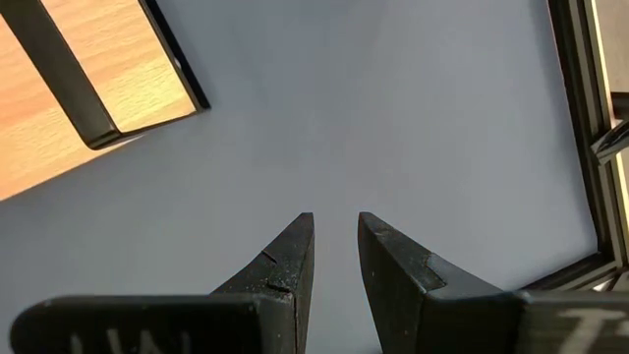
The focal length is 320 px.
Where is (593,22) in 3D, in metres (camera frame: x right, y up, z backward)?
(0.254, 0.142, -0.289)

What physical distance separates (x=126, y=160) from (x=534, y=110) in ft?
1.279

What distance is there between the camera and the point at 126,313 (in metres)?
0.033

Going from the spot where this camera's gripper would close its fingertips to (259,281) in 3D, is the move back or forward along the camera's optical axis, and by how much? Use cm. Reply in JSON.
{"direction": "back", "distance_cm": 4.8}

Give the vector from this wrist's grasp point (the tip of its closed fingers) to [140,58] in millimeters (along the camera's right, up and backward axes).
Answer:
(-133, 102, -114)

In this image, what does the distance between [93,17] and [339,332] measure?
14.10 inches

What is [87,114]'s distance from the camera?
0.094 metres

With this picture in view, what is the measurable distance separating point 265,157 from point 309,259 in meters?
0.226

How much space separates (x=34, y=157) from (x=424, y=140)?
1.051ft

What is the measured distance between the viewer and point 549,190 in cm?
33.9

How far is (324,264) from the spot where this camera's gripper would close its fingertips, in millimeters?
231

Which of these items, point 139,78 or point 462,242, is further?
point 462,242

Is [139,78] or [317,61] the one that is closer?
[139,78]

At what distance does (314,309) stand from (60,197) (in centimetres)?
26.4

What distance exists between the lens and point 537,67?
12.01 inches

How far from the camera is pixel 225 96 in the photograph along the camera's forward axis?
27.8 cm

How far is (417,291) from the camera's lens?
0.213 feet

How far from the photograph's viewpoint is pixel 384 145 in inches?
12.05

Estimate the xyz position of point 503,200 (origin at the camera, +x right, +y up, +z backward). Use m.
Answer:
(0.200, -0.023, -0.335)

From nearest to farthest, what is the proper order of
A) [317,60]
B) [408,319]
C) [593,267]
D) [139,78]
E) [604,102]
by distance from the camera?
[408,319] < [139,78] < [317,60] < [604,102] < [593,267]

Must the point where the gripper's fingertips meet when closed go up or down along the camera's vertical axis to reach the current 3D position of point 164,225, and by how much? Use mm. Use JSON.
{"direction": "down", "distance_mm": 26}

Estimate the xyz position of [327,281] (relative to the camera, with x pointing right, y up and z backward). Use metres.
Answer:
(0.014, -0.108, -0.334)

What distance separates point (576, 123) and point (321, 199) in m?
0.269

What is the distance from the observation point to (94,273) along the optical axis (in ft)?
0.992

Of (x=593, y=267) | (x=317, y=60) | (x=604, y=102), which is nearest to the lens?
(x=317, y=60)

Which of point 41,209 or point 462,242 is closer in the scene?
point 41,209

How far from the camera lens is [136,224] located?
0.296 m
